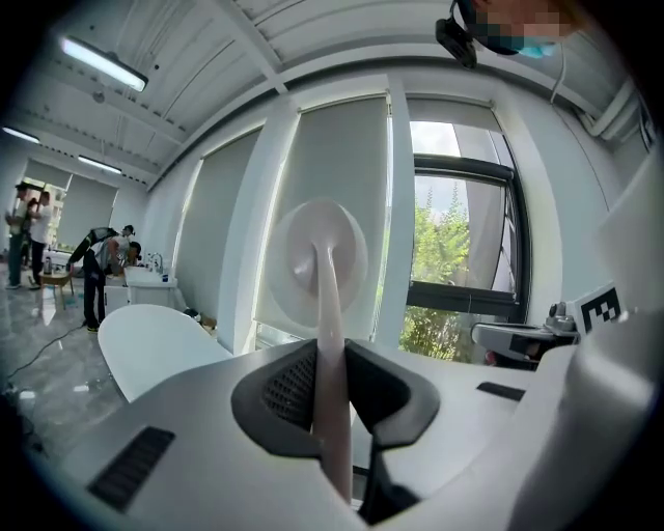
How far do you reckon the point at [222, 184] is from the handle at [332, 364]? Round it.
About 2.14 metres.
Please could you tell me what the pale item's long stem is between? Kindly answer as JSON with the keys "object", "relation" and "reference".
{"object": "long stem of the pale item", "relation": "between", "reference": "black gripper jaws"}
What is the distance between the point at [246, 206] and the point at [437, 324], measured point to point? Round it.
About 1.57 metres.
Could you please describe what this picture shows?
A fisheye view from a gripper shows its black jaws holding a pale, long-handled item with a rounded end, in a bright room with tall windows, blinds and a few people in the background.
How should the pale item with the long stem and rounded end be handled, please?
Grip it firmly but gently by its long stem, keeping the rounded end clear of obstacles.
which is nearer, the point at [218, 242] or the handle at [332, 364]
The handle at [332, 364].
